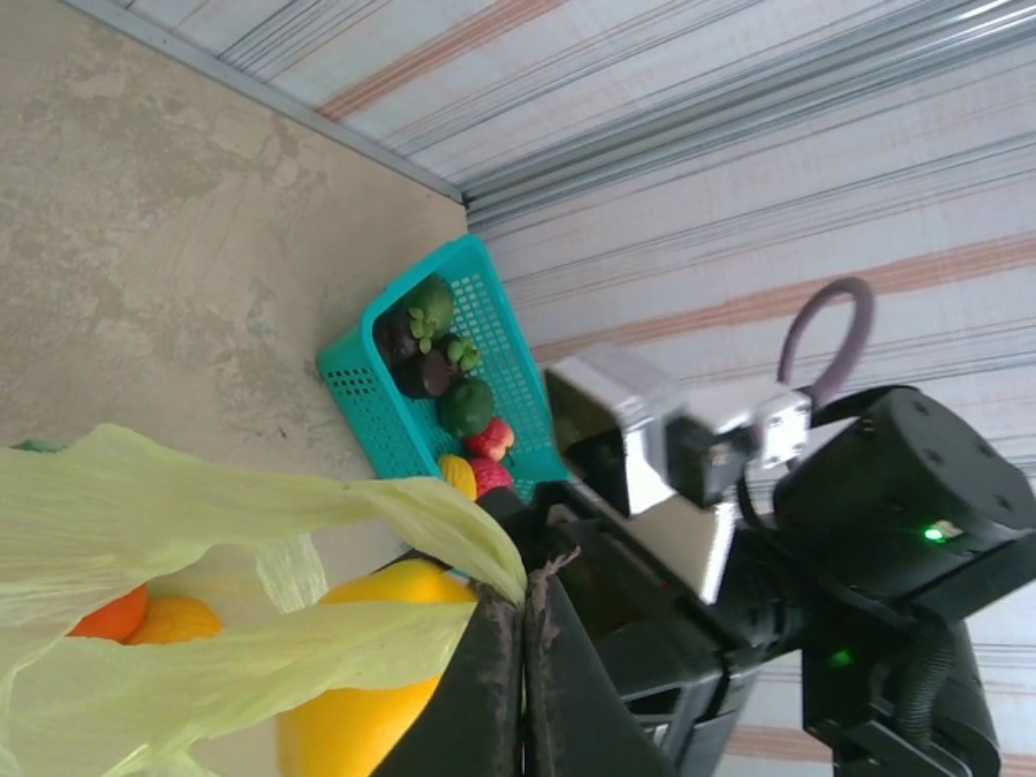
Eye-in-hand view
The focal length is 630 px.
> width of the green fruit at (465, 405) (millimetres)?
73 mm
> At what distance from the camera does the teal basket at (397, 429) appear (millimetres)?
590 mm
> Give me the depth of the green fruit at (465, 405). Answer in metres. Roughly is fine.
0.76 m
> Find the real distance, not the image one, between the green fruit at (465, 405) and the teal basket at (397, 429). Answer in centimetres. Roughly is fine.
18 cm
